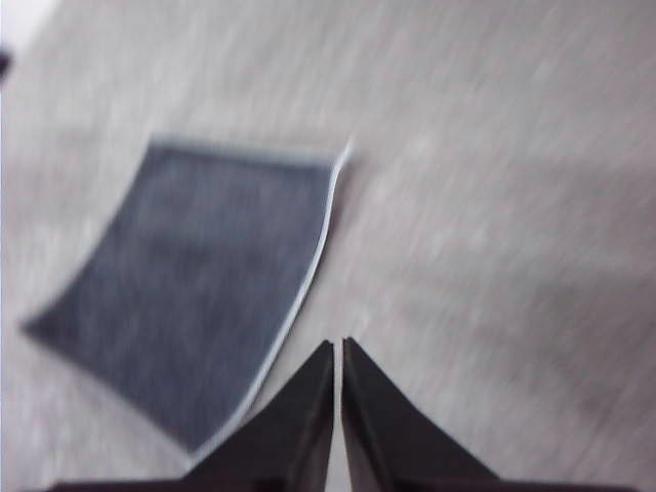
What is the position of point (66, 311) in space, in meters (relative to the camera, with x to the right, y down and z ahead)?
(-0.239, 0.059, 0.412)

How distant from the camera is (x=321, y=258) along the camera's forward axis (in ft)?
1.046

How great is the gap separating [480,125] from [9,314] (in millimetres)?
477

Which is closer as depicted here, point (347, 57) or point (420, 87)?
point (420, 87)

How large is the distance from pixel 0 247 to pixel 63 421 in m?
0.270

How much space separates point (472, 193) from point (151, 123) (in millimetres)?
359

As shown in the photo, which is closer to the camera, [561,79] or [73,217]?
[561,79]

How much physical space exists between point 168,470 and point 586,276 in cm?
28.0

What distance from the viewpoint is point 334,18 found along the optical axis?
42.0cm

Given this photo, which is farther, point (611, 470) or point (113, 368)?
point (113, 368)

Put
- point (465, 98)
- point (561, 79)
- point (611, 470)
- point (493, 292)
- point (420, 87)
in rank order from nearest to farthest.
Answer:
point (611, 470) < point (493, 292) < point (561, 79) < point (465, 98) < point (420, 87)

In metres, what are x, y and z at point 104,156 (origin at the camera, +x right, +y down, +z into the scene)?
(-0.254, -0.096, 0.508)

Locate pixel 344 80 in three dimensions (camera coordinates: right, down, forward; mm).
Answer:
(7, -134, 380)

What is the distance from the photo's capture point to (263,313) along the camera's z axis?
321 millimetres

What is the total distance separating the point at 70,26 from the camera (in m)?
0.717

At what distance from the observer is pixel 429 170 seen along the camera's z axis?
30.7cm

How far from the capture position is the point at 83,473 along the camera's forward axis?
33.7 cm

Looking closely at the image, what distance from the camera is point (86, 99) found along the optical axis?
1.913 feet

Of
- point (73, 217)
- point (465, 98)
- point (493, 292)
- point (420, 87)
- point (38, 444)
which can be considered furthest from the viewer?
point (73, 217)

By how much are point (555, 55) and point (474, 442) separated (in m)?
0.240

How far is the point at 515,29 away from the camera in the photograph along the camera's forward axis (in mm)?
322

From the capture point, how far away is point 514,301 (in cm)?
24.9

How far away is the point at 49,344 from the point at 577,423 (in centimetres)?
39.4
